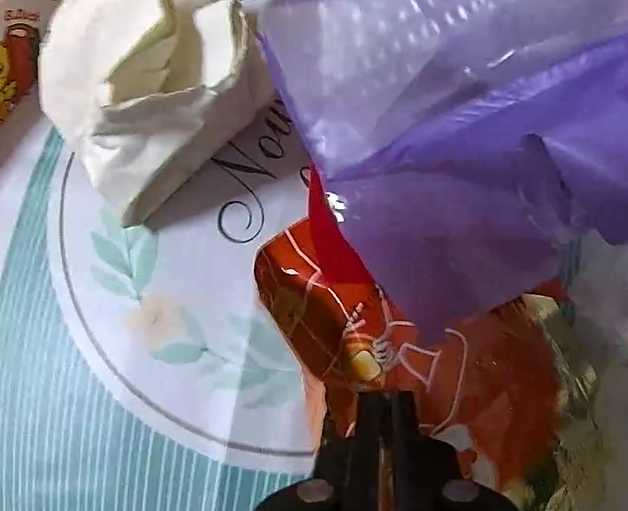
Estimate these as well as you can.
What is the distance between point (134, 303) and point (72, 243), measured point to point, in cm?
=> 3.7 cm
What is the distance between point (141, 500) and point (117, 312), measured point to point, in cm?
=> 6.5 cm
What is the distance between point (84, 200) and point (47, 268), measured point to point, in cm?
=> 3.0 cm
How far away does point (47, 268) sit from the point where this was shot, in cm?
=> The depth is 14.4 cm.
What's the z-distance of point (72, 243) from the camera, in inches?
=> Looks like 5.8 in.
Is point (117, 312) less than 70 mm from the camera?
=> no
